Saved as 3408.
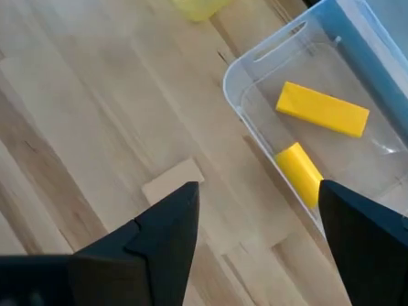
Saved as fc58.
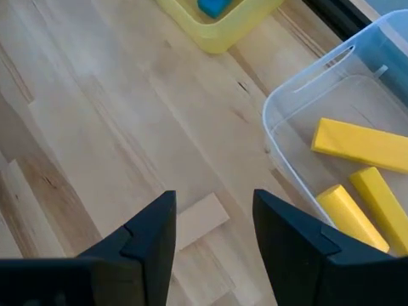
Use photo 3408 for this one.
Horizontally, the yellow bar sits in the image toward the right.
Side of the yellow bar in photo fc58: right.
